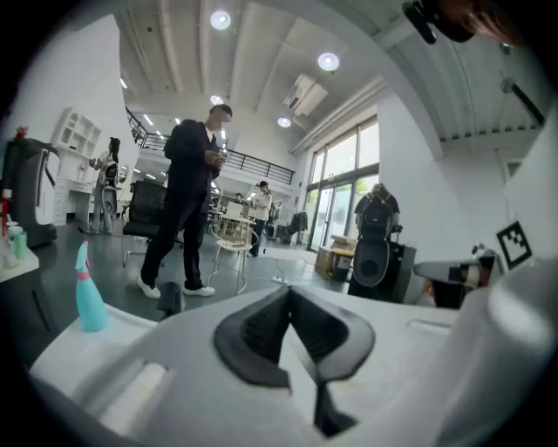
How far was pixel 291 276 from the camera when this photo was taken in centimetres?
206.7

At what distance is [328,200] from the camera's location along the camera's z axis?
4.24 m

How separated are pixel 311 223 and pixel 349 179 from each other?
2069mm

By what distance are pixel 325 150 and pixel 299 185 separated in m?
1.82

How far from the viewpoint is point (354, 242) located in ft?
8.59

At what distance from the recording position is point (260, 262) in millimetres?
2430

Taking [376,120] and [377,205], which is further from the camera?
[376,120]

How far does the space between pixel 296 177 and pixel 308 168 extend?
84.4 cm

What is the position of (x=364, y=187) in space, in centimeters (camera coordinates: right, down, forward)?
(208.8, -88.5, 310.4)

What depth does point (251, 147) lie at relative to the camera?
18.396 ft

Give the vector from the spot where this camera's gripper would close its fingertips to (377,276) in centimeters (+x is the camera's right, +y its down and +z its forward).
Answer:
(80.3, 43.6, 86.8)

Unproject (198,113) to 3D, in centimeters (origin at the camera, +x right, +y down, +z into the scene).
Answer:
(-414.5, -511.8, 457.6)

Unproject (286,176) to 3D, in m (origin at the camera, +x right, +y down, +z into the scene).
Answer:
(0.061, -2.188, 6.327)

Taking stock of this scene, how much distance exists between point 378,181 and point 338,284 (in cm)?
223.8

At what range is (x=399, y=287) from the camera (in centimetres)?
123.1

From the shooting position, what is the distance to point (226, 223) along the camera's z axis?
195.2 cm

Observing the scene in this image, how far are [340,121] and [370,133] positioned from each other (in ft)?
3.83

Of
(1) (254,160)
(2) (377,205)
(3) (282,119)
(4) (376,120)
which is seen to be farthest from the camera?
(1) (254,160)

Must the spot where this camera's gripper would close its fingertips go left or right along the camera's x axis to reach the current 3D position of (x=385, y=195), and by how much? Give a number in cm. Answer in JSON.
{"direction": "right", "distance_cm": 110.4}

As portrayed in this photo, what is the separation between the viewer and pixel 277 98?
4.14 m

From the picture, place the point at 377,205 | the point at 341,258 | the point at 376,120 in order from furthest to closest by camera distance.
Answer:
1. the point at 376,120
2. the point at 341,258
3. the point at 377,205

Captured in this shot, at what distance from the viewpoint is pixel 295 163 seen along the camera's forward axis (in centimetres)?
647.7

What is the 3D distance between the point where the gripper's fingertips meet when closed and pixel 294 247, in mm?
4899

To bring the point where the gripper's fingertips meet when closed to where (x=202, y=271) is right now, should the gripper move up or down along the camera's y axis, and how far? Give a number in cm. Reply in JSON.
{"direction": "down", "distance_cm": 59.4}

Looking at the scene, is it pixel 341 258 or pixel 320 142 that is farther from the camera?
pixel 320 142

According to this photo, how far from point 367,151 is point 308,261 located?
3.42 meters

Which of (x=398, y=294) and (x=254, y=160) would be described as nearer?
(x=398, y=294)
